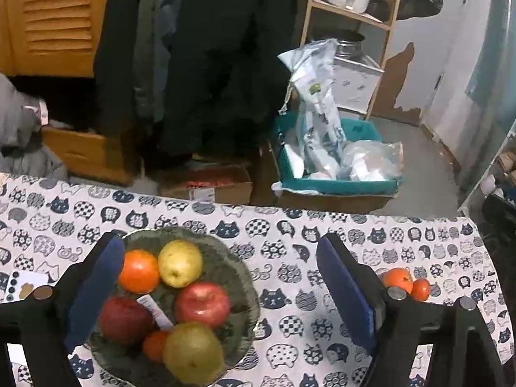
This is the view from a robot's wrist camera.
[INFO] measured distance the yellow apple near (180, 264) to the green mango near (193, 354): 12 centimetres.
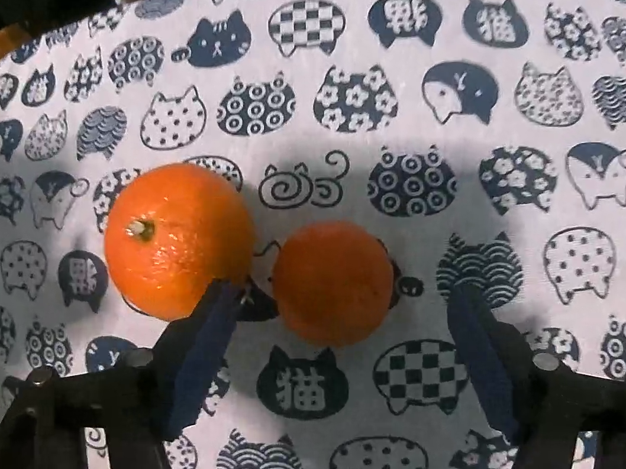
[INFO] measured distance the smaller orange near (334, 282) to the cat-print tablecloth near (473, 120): 11 centimetres.
